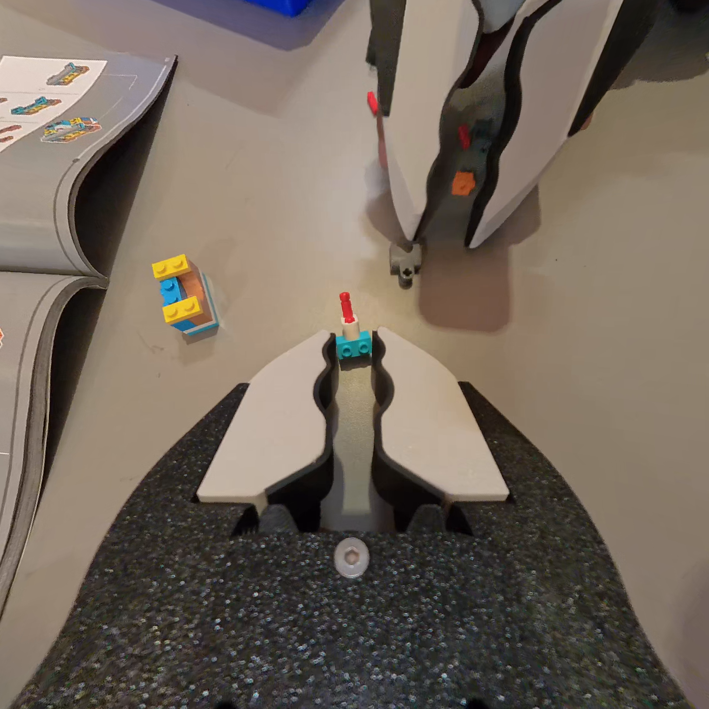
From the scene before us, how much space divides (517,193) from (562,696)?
6.20 inches

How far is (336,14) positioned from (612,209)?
0.771 feet

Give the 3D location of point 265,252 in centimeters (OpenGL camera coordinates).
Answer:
(-5.0, 5.8, -16.7)

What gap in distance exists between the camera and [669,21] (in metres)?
0.21

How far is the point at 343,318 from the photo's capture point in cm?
13.8

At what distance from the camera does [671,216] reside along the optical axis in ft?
0.56

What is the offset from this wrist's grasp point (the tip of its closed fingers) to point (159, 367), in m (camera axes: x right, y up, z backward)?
(-0.097, -0.016, -0.006)

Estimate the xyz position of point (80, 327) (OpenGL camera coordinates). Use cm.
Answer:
(-14.4, 1.4, -15.6)

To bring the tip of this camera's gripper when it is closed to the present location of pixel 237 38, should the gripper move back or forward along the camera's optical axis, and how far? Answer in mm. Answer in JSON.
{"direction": "forward", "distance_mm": 68}

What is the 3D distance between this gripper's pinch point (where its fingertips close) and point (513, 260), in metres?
0.10

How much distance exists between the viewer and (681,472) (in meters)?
0.14

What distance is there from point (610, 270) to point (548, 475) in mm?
152

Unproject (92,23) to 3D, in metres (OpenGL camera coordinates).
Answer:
(-0.192, 0.241, -0.217)

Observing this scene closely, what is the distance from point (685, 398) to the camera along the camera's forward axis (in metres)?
0.14

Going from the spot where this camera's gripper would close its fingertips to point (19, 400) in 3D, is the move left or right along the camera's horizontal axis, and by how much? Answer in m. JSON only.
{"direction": "left", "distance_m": 0.144}

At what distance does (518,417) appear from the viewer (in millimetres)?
142

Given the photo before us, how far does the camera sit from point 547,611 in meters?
0.04

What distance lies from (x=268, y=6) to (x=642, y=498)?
0.38m

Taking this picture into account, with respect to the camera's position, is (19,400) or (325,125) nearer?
(19,400)

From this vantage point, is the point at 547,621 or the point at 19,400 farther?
the point at 19,400

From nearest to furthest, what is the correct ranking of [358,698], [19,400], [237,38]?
1. [358,698]
2. [19,400]
3. [237,38]

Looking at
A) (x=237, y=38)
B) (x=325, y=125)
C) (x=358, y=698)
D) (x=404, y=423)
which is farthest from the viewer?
(x=237, y=38)

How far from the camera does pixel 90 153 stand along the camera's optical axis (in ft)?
0.49

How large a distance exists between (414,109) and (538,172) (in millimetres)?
59

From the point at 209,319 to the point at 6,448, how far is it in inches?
3.91

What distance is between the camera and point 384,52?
11.0cm

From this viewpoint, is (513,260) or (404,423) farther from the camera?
(513,260)
